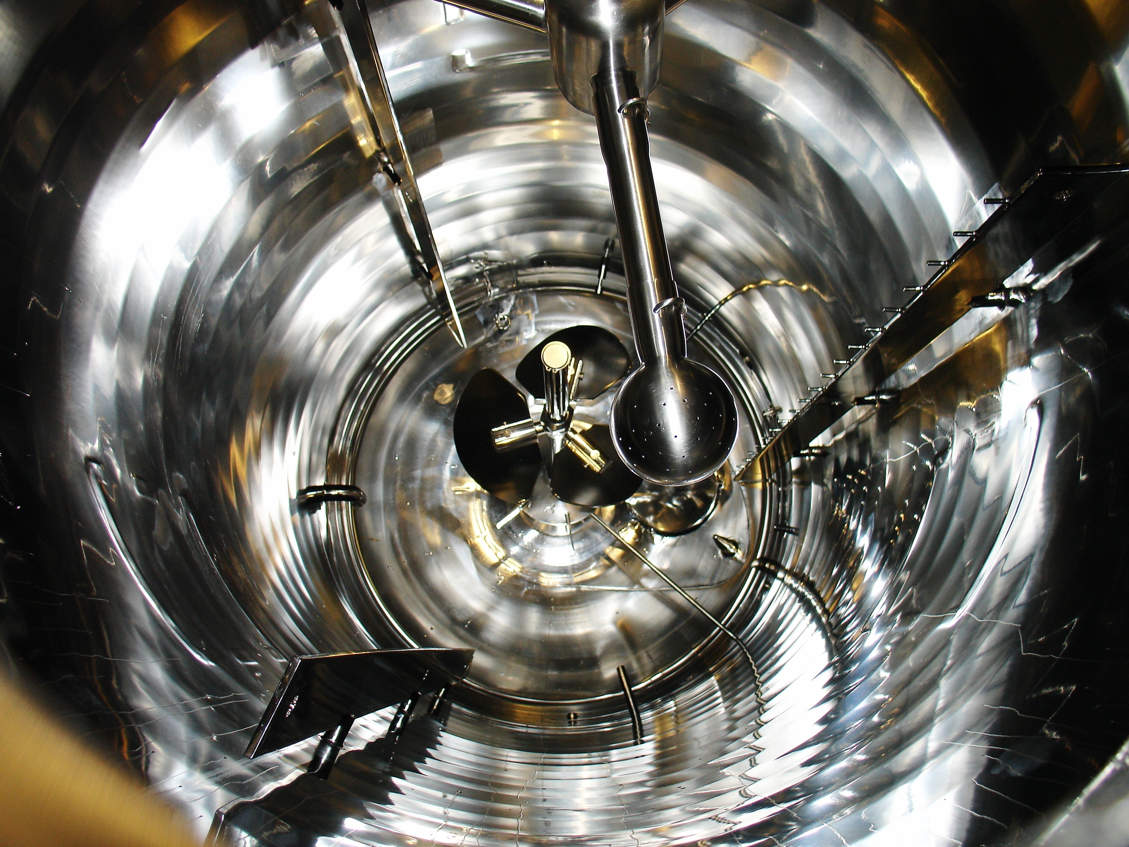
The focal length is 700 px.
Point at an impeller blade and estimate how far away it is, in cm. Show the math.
Location: (479, 440)
Edges: (476, 373), (513, 503)
Span in pixels = sqrt((513 - 476)^2 + (503 - 373)^2) = 135 px
Actual span: about 37.3 cm
Depth = focal length * actual span / span in pixels = 700 * 37.3 / 135 = 193.4 cm
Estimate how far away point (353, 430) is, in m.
2.093
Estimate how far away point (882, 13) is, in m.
1.291
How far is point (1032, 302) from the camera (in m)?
1.185
